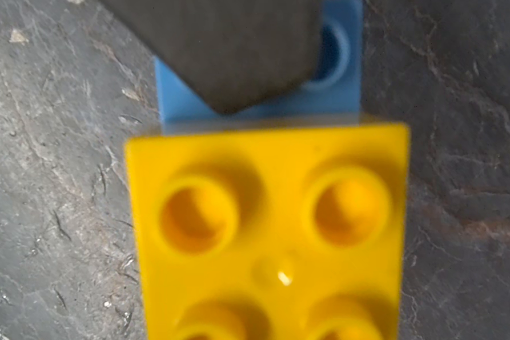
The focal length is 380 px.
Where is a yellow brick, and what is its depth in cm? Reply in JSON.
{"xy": [268, 212], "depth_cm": 4.5}
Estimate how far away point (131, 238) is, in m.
0.149
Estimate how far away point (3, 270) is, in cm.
15.3
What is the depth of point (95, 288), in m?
0.155
